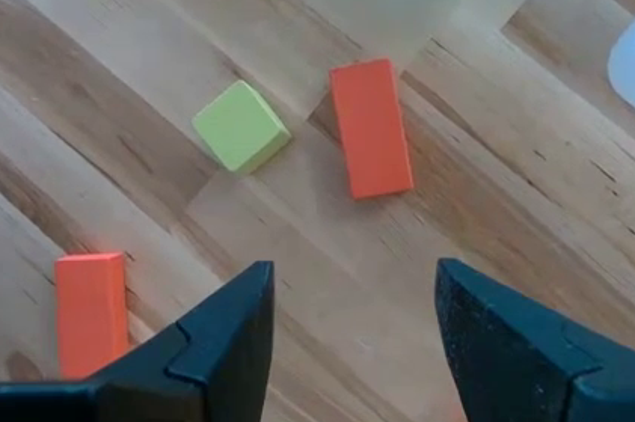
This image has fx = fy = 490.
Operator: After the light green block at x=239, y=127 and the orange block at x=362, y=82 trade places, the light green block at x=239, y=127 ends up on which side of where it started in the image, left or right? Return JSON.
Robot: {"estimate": "right"}
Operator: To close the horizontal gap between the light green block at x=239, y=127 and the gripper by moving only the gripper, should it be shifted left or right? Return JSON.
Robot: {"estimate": "left"}
